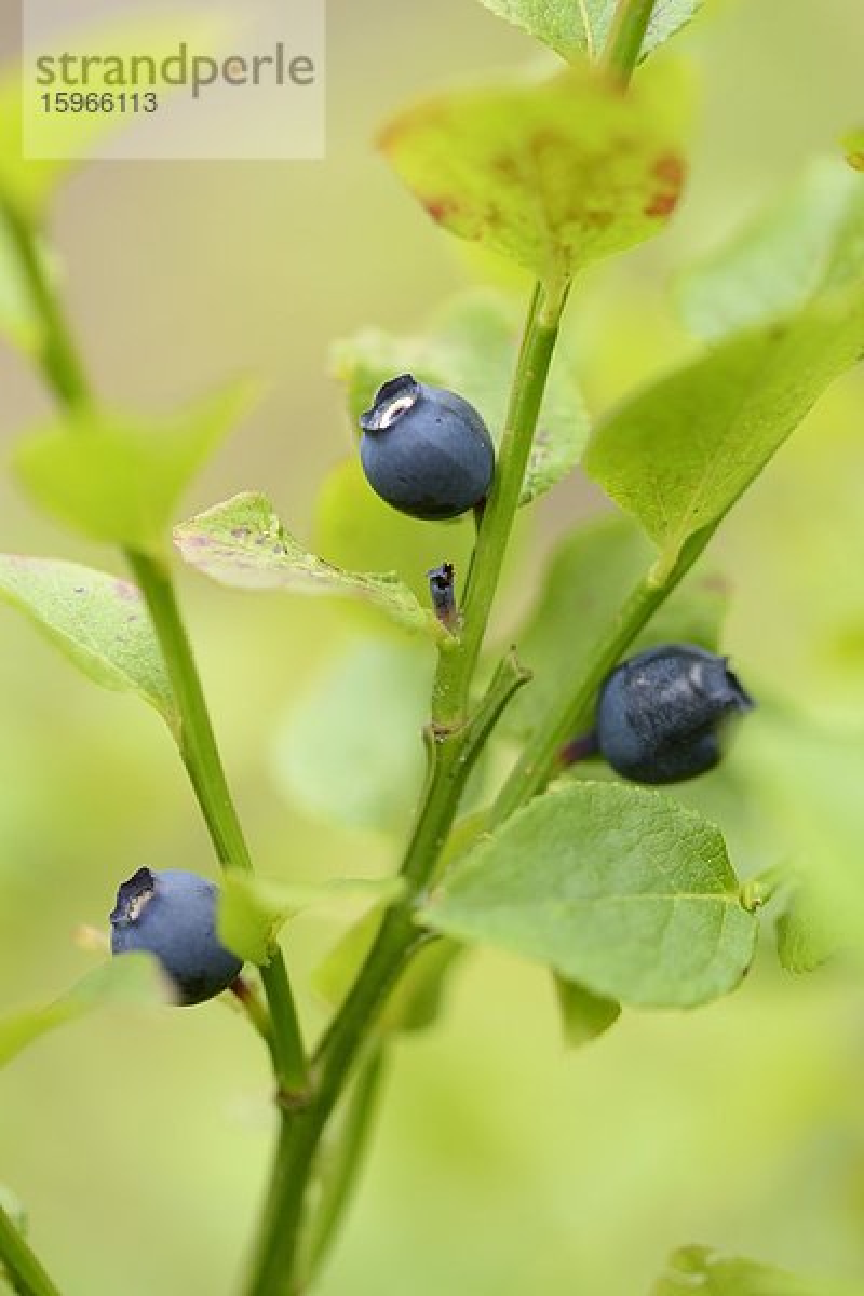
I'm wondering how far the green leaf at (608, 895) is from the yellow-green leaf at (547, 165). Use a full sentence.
A string stretched from the yellow-green leaf at (547, 165) to the green leaf at (608, 895) would measure 3.3 centimetres.

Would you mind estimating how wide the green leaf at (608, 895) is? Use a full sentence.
The span of the green leaf at (608, 895) from edge to edge is 0.9 centimetres.

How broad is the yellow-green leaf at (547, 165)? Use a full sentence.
Side to side, the width of the yellow-green leaf at (547, 165) is about 1.3 centimetres.

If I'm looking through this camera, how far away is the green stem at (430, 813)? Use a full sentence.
The range from the camera to the green stem at (430, 813) is 13.2 centimetres.

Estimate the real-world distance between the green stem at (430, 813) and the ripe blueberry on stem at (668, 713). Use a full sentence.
Measured in 3D, the distance from the green stem at (430, 813) to the ripe blueberry on stem at (668, 713) is 1.4 centimetres.

